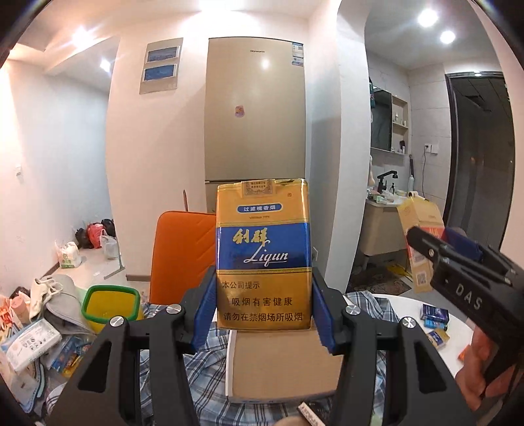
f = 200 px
Prompt: In the real world, how wide is the gold-and-blue cigarette pack at (264, 278)? Round it.
Response: 0.05 m

Prompt: Roughly how far is the cardboard box at (419, 212) from the gold-and-blue cigarette pack at (264, 278) in the actual scene? Round it.
Response: 0.15 m

Prompt: Please tell me whether the gold-and-blue cigarette pack at (264, 278) or the fridge at (255, 86) is farther from the camera.
Response: the fridge

